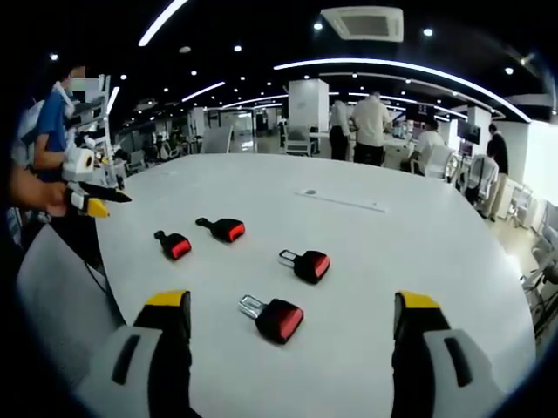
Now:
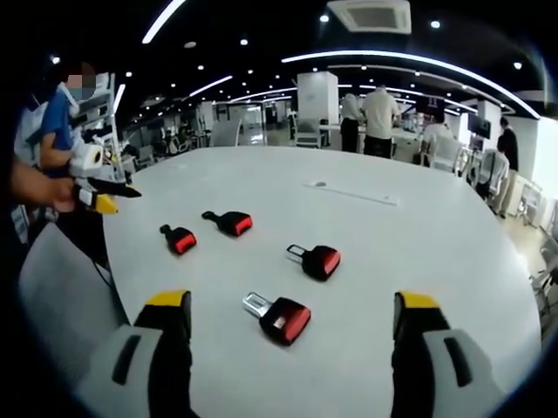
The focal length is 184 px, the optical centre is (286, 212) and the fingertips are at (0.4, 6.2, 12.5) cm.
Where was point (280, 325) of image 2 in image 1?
[275, 325]
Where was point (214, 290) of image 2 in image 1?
[210, 293]
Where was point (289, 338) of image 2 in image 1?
[284, 337]
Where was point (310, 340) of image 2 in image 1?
[304, 340]
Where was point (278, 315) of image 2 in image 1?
[272, 316]
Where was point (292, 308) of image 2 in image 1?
[286, 309]
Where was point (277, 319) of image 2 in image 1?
[272, 319]
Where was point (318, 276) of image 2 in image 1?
[309, 279]
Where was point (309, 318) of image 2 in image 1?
[301, 318]
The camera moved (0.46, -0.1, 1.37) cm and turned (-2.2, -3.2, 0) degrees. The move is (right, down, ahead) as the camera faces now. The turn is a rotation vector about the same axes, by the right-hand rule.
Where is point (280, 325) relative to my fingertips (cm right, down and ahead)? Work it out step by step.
Same point in image 1: (275, 325)
Lens distortion: too large to triangulate
Estimated depth ≈ 17.7 cm
Right of the camera ≈ -0.6 cm
Down from the camera ≈ 12.5 cm
From the fingertips = (right, down, depth) − fingertips = (-0.6, 12.5, 17.7) − (0.4, 6.2, 12.5) = (-1.0, 6.3, 5.2) cm
If I closed now, would that point be between the fingertips? no
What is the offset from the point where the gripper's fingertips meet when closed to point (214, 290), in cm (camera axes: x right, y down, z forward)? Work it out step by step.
Same point in image 1: (210, 293)
Lens distortion: too large to triangulate
Estimated depth ≈ 24.8 cm
Right of the camera ≈ -10.8 cm
Down from the camera ≈ 11.9 cm
From the fingertips = (right, down, depth) − fingertips = (-10.8, 11.9, 24.8) − (0.4, 6.2, 12.5) = (-11.2, 5.7, 12.3) cm
If I closed now, would that point be between the fingertips? no
